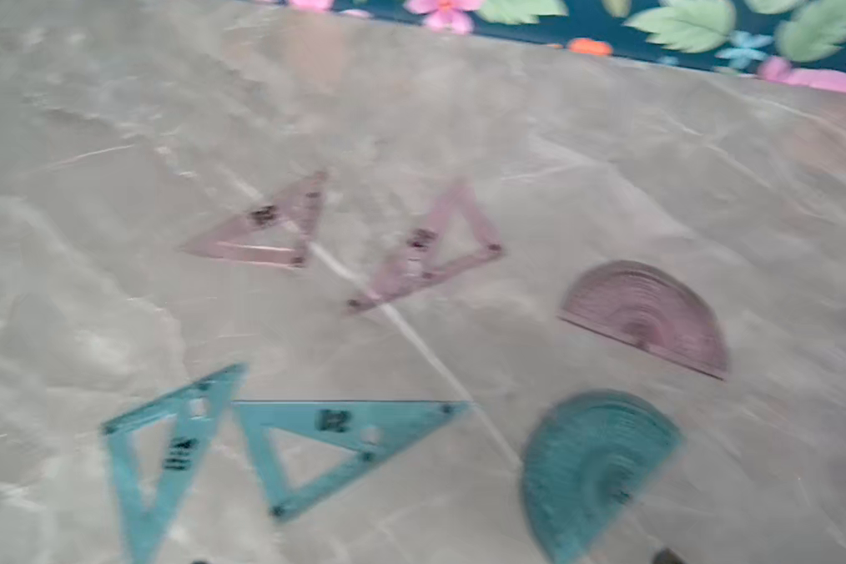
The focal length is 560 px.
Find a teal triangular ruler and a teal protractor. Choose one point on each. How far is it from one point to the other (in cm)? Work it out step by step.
Teal triangular ruler: at (196, 403), depth ≈ 30.3 cm
Teal protractor: at (602, 441), depth ≈ 30.2 cm
Gap across the image ≈ 22.0 cm
Depth gap = 30.3 − 30.2 = 0.1 cm
Total distance = √(gap across the image² + depth gap²) = √(22.0² + 0.1²) = 22.0 cm
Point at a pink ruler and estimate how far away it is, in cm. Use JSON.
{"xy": [290, 208], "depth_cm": 37.5}
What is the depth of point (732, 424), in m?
0.310
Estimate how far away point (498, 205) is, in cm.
38.4
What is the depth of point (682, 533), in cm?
27.9
